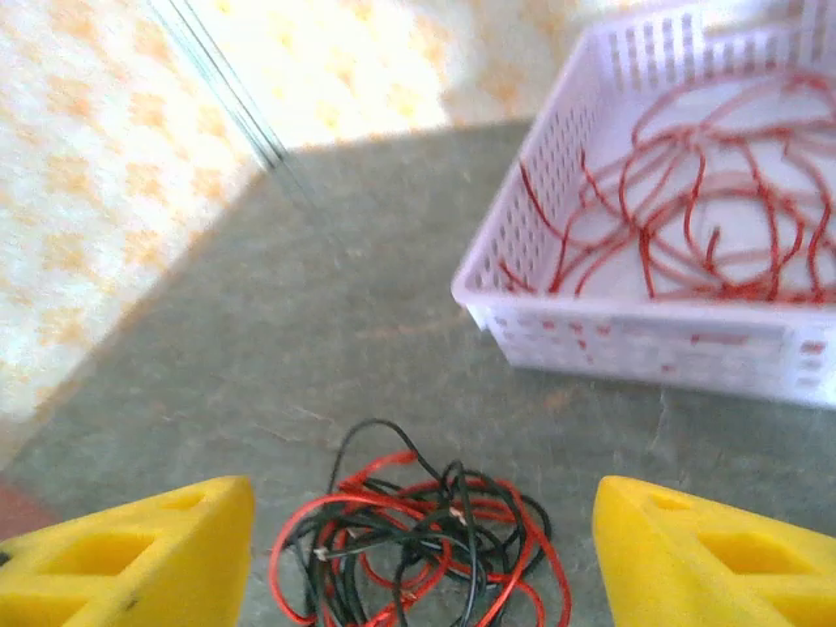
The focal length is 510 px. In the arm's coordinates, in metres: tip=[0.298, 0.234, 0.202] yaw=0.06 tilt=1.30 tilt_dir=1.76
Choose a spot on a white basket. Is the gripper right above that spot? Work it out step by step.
White basket: at (771, 352)
Spot straight below the gripper: below the image
Offset right in the image: about 0.108 m
Offset up in the image: about 0.108 m
Image right, in the arm's axes = (cos(yaw), sin(yaw)) = (cos(0.06), sin(0.06)) = (0.998, 0.060)
Image up, in the arm's axes = (-sin(yaw), cos(yaw)) = (-0.060, 0.998)
Move = offset right * image right + offset up * image up = 0.108 * (0.998, 0.060) + 0.108 * (-0.060, 0.998) = (0.101, 0.114) m
Target = tip + move = (0.298, 0.234) + (0.101, 0.114) = (0.399, 0.348) m
Distance to move = sqrt(0.101^2 + 0.114^2) = 0.152 m
Lined up (within 0.02 m)? 0.152 >= 0.02, so no
